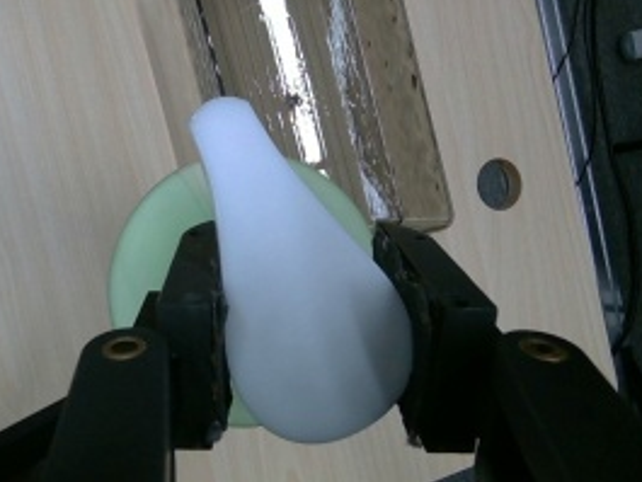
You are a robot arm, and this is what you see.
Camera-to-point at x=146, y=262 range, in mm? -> 145
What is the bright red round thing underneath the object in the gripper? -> It's pale green, not red.
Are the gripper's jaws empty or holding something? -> Holding something
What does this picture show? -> A black two-fingered gripper holds a smooth, pale, pear-shaped object above a round item and a shiny brown box-like item on a light wood-grain table.
